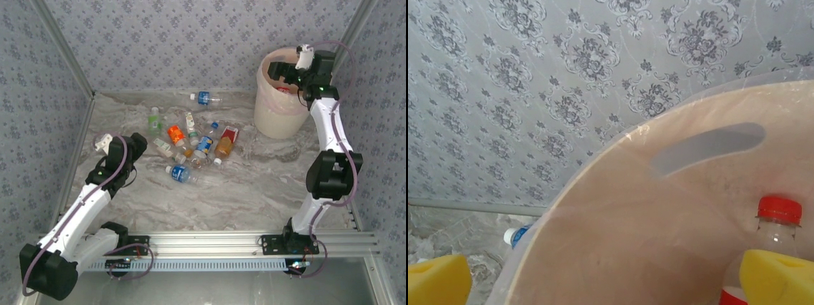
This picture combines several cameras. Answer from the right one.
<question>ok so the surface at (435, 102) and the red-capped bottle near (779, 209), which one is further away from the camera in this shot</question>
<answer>the surface at (435, 102)</answer>
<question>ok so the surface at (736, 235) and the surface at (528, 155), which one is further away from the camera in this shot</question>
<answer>the surface at (528, 155)</answer>
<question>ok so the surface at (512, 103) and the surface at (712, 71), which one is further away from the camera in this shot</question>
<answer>the surface at (512, 103)</answer>
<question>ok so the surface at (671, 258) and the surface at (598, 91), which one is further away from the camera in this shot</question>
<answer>the surface at (598, 91)</answer>
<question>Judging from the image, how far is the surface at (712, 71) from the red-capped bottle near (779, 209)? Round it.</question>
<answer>roughly 14 cm</answer>
